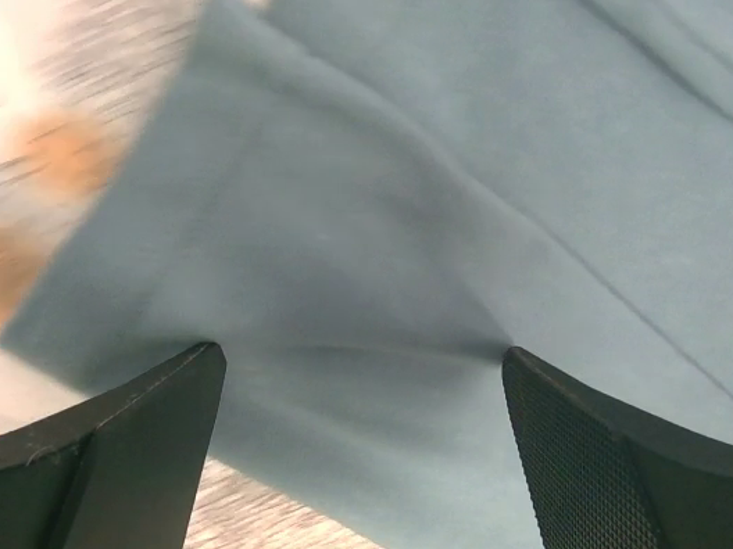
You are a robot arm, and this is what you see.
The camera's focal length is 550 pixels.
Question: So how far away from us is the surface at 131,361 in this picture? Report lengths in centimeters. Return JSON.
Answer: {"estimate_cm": 14.7}

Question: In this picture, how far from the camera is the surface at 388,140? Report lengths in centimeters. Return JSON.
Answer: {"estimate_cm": 14.1}

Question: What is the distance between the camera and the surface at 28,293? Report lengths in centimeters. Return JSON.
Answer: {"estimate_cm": 13.8}

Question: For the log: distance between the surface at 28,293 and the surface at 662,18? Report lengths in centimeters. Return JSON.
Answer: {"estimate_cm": 17.9}

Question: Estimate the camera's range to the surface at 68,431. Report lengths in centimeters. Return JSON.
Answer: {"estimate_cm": 8.4}

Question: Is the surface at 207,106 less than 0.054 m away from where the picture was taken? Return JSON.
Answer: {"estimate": false}

